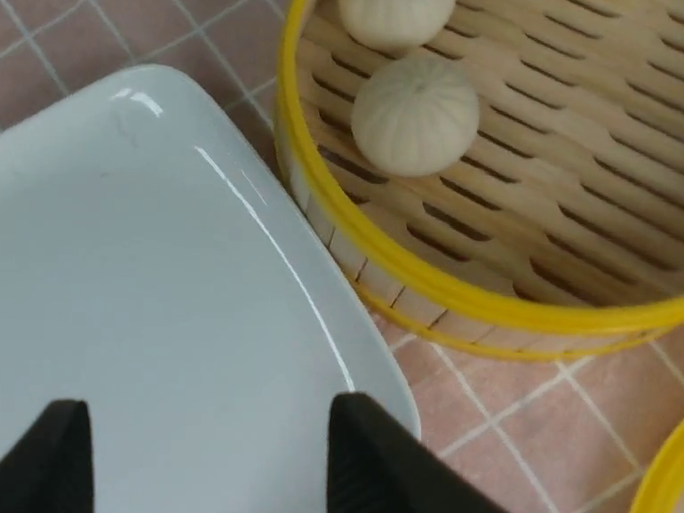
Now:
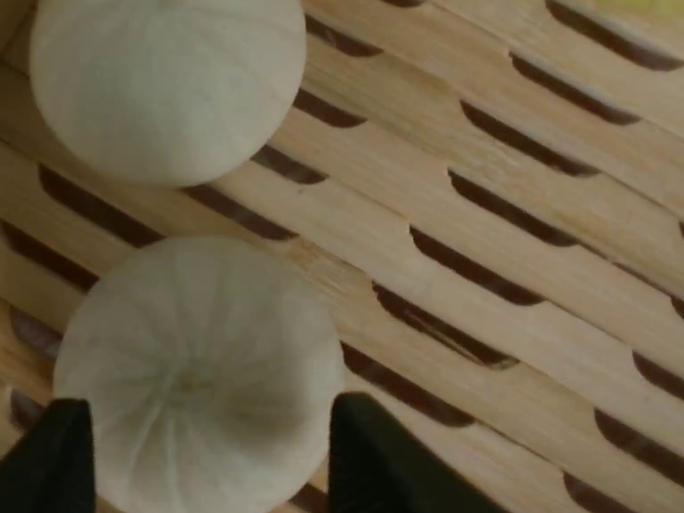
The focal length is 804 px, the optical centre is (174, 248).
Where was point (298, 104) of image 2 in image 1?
[450, 24]
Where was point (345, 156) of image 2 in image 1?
[472, 49]
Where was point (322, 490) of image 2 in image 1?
[466, 183]
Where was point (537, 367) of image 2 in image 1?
[565, 135]
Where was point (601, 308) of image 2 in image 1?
[592, 112]
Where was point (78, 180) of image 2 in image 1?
[351, 52]
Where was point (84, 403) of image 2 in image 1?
on the gripper
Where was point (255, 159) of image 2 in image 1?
[429, 50]
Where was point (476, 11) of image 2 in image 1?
out of view
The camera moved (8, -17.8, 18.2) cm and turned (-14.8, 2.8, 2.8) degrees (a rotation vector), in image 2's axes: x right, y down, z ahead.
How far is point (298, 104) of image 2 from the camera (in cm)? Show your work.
Match in image 1: (450, 24)
Lens distortion: small
With the camera's turn undone = (450, 24) rotated by (14.8, -2.8, -2.8) degrees = (418, -231)
Parallax in y = -231 - 104 = -335 px
Pixels from centre = -231 - 248 = -479 px
Depth = (focal length * move down - pixels from centre * move ahead) / parallax = (804 * (-17.8) - (-479) * 18.2) / (-335) = (-14311.2 - (-8717.8)) / (-335) = -5593.4 / (-335) = 16.7 cm
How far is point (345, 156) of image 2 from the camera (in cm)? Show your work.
Match in image 1: (472, 49)
Lens distortion: small
With the camera's turn undone = (472, 49) rotated by (14.8, -2.8, -2.8) degrees = (441, -202)
Parallax in y = -202 - 156 = -358 px
Pixels from centre = -202 - 248 = -450 px
Depth = (focal length * move down - pixels from centre * move ahead) / parallax = (804 * (-17.8) - (-450) * 18.2) / (-358) = (-14311.2 - (-8190)) / (-358) = -6121.2 / (-358) = 17.1 cm
